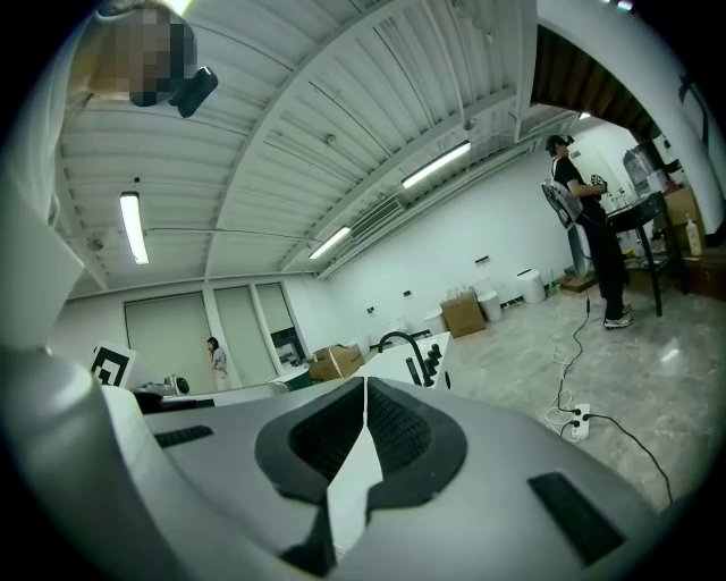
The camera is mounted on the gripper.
[request] How far is the faucet seen at (418, 356) away from the spot at pixel (500, 369)? I need it in meters. Just the number.
[reply] 1.27
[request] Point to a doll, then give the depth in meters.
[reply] Not found.
